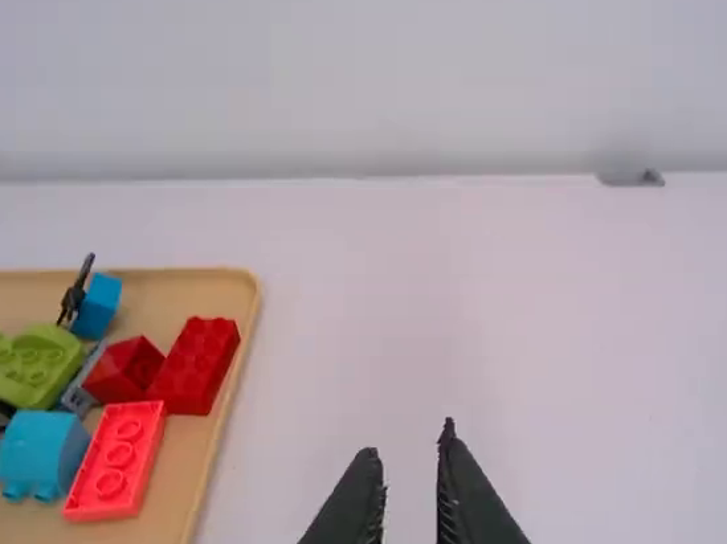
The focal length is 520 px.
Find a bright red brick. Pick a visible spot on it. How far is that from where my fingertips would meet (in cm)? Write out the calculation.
Where the fingertips would meet: pixel (411, 470), depth ≈ 9.5 cm
Bright red brick: pixel (115, 461), depth ≈ 26.0 cm
Forward = object depth − fingertip depth = 26.0 − 9.5 = 16.5 cm
Right of the fingertips ≈ -14.9 cm
Down from the fingertips ≈ 5.6 cm
Total distance = √(forward² + right² + down²) = √(16.5² + (-14.9)² + 5.6²) = 22.9 cm
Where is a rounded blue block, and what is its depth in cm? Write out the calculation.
Pixel: (33, 455)
Edge pixels: (42, 410), (42, 502)
Apparent span = 502 − 410 = 92 px
True span ≈ 4.4 cm
Depth = focal length × true span / apparent span = 520 × 4.4 / 92 = 24.9 cm
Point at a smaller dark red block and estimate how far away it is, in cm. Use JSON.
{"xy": [123, 367], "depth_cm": 29.0}
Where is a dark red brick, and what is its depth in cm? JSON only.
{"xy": [196, 364], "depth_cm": 30.3}
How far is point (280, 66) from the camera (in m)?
0.50
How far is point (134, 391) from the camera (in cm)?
29.3
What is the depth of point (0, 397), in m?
0.28
